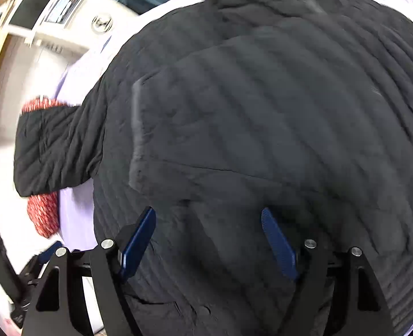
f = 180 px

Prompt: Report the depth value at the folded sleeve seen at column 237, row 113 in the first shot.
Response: ~4.7 inches.

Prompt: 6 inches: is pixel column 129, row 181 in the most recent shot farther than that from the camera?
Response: Yes.

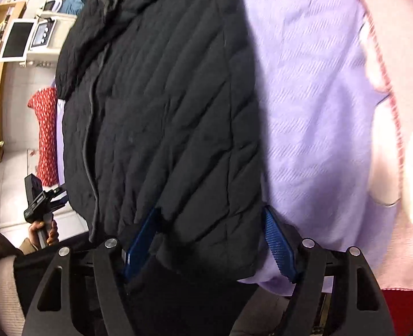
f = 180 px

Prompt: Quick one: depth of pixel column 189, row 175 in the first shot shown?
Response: ~5.5 inches.

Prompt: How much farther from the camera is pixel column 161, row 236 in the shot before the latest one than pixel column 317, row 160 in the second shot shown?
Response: 2.6 inches.

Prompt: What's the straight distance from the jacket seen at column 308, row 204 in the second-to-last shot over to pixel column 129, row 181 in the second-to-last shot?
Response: ~6.8 inches.

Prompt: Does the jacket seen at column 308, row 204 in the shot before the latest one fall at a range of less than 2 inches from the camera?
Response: No.

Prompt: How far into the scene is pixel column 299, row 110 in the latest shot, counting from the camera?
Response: ~3.4 inches.

